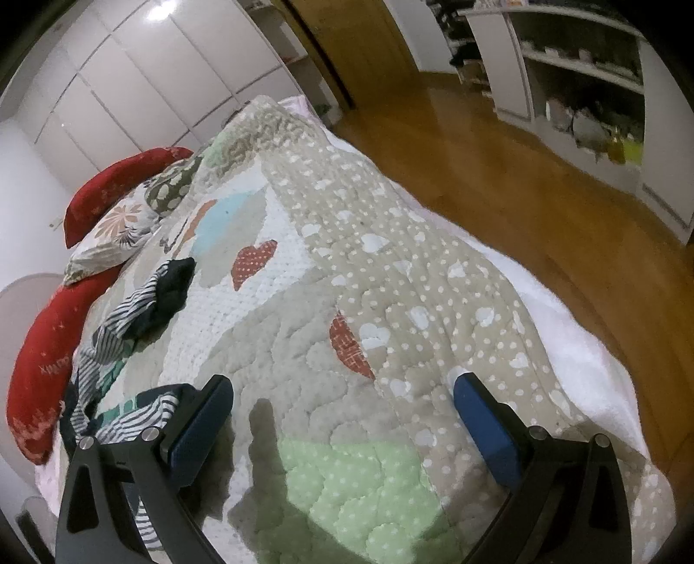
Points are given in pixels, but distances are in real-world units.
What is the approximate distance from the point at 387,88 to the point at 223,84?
61.23 inches

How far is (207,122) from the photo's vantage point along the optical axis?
1.48 m

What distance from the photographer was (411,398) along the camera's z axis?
0.10m

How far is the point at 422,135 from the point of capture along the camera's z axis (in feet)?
4.17

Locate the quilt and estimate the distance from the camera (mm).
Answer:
(390, 269), 142 mm

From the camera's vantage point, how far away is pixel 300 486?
0.09 m

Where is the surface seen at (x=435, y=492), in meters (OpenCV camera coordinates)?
(0.031, 0.065, 0.068)

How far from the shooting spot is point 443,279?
12.7 cm

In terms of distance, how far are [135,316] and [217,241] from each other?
115 millimetres

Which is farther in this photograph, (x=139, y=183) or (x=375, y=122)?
(x=375, y=122)

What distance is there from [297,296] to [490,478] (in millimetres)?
133

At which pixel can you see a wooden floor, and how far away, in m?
(541, 173), 0.742 m

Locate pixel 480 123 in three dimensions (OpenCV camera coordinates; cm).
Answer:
(76.5, -96.6, 109.2)

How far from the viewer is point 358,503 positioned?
7.6 centimetres

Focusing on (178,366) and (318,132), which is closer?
(178,366)

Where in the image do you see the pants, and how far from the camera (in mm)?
[129,316], 204 mm

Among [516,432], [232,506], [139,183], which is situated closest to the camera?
[516,432]

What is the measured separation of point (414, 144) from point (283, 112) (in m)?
1.20

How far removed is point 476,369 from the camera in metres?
0.10

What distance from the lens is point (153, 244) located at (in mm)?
430
